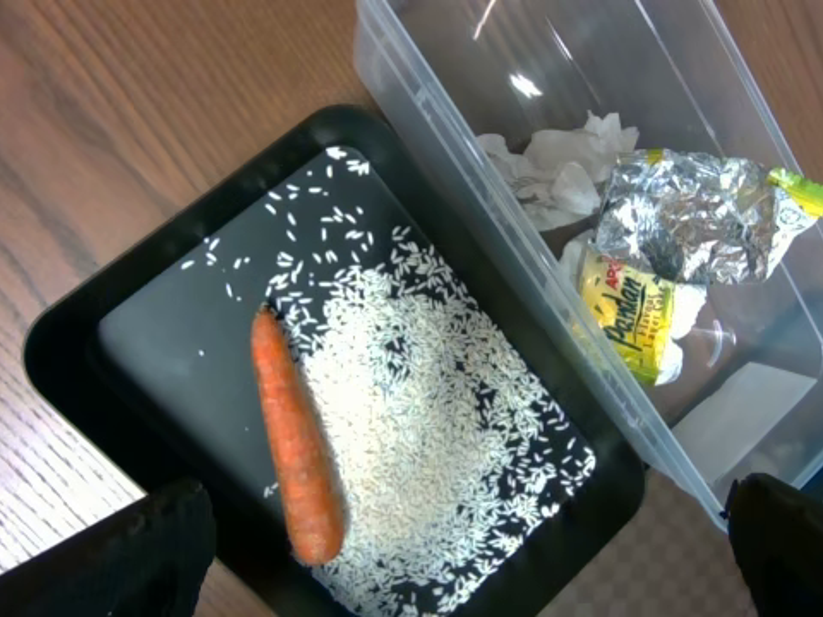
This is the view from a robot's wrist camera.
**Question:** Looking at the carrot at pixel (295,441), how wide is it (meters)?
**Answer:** 0.026 m

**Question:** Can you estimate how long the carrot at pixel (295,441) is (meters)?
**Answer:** 0.129 m

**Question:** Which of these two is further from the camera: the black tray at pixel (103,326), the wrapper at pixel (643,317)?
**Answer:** the wrapper

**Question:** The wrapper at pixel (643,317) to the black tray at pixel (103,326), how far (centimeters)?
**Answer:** 27.6 cm

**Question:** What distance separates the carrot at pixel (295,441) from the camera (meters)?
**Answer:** 0.272 m

